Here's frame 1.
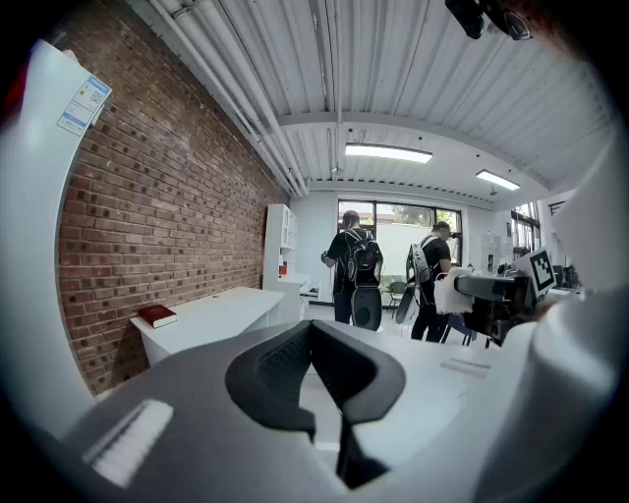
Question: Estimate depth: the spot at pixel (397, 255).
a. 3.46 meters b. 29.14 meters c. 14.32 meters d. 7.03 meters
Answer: a

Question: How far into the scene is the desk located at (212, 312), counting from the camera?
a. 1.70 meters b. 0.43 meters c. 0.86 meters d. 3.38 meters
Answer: c

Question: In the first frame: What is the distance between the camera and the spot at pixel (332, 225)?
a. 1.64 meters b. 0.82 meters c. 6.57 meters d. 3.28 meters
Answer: d

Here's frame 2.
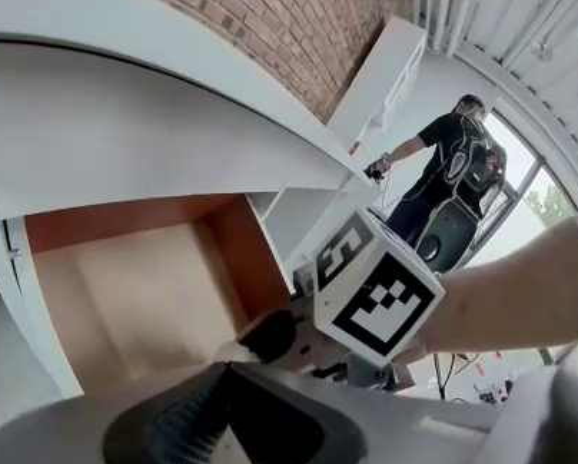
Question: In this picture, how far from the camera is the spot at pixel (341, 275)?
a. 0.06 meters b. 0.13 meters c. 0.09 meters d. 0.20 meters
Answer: b

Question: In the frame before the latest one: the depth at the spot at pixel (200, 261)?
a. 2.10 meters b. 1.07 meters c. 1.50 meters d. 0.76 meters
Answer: b

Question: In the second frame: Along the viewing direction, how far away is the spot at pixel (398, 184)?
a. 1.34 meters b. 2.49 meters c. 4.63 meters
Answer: b

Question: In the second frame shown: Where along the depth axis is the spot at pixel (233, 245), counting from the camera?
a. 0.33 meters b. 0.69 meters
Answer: a

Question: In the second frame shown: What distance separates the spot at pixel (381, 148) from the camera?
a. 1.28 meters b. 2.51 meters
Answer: b

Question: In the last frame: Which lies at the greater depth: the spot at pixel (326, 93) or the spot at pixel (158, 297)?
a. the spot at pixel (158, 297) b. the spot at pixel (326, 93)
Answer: b

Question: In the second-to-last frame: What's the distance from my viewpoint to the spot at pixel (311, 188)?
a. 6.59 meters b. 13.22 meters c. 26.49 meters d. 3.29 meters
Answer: d

